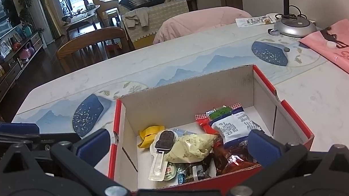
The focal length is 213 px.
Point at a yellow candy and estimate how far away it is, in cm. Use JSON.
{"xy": [150, 133], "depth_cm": 41.6}
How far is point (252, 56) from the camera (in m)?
0.644
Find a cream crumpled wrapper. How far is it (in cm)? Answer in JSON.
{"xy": [191, 144], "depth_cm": 32.9}
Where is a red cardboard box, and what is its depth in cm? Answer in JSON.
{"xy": [295, 115], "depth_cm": 27.4}
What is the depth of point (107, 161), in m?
0.406
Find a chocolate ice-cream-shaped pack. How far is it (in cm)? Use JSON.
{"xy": [165, 140], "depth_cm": 38.6}
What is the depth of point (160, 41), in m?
1.057
